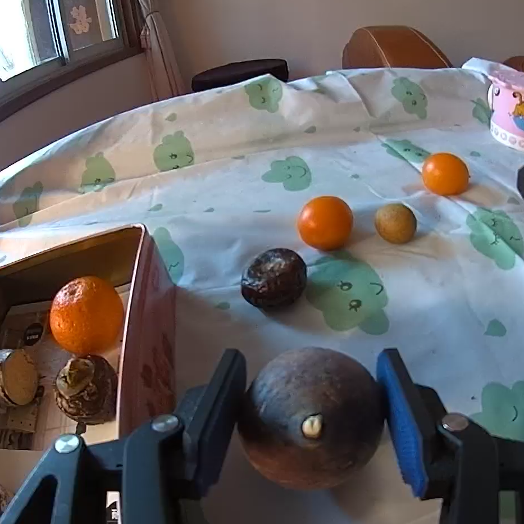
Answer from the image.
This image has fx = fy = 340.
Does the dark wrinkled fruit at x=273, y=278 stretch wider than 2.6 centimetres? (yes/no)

yes

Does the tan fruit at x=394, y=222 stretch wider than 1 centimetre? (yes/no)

yes

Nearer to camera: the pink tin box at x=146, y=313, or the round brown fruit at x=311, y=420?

the round brown fruit

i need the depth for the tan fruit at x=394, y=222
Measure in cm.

21.0 centimetres

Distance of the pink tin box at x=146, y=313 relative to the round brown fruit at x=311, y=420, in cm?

9.9 centimetres

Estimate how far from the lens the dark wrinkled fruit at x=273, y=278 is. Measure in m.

0.174 metres

